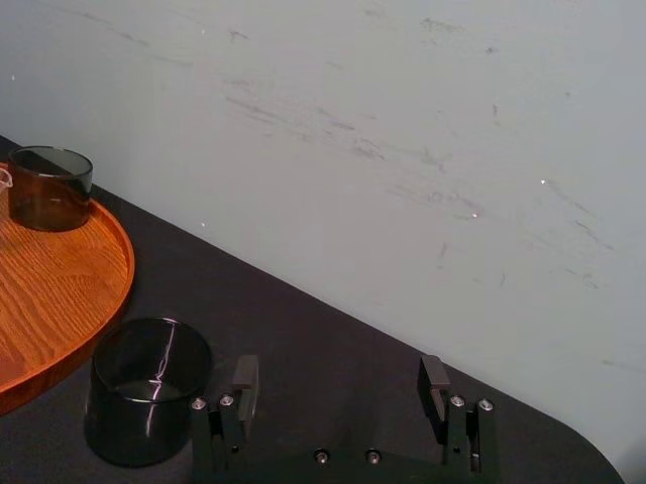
Please tell me the depth of the spot at pixel x=210, y=121 as seen from the camera.
A. 74.3 cm
B. 42.7 cm
C. 24.5 cm
-> B
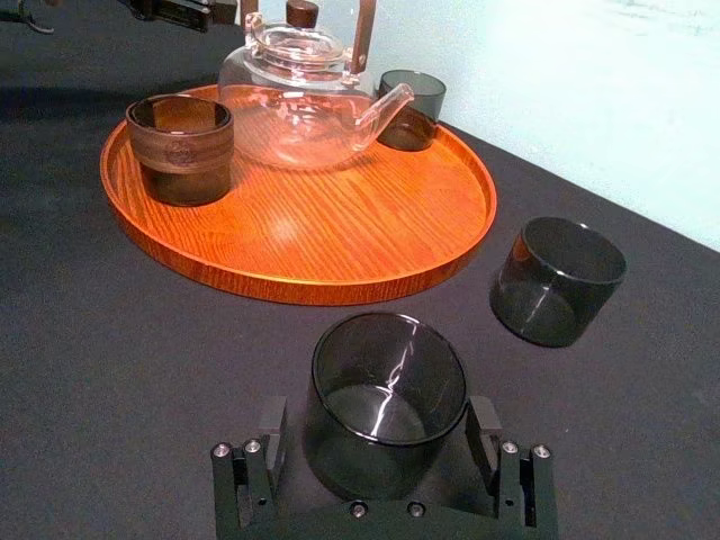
Please tell me the depth of the spot at pixel x=387, y=366 as seen from the camera.
A. 13.2 cm
B. 66.9 cm
C. 39.0 cm
D. 22.7 cm
-> D
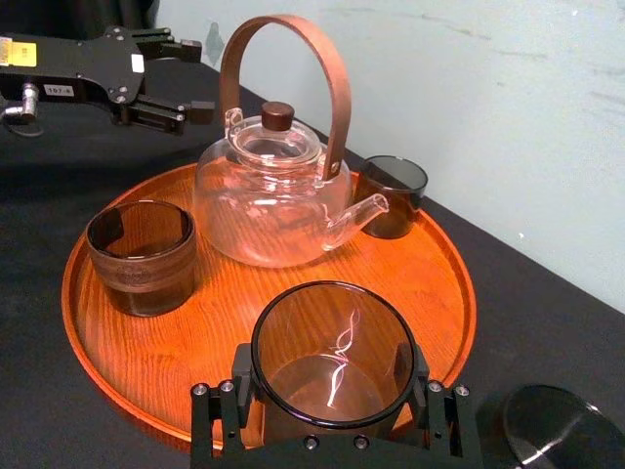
Please tell me the depth of the spot at pixel x=537, y=369 as seen from the camera.
A. 29.2 cm
B. 58.1 cm
C. 14.7 cm
-> A
